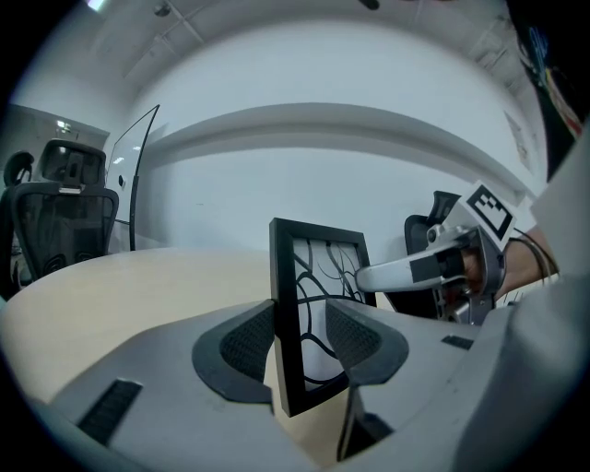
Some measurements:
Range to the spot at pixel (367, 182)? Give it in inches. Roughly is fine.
25 inches
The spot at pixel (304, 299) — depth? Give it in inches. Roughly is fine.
4 inches
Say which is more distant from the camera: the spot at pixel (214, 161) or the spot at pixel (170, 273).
the spot at pixel (214, 161)
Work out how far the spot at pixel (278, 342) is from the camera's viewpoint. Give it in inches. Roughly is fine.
3 inches
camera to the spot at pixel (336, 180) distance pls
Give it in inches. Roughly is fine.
26 inches
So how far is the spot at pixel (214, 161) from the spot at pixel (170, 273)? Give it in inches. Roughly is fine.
30 inches
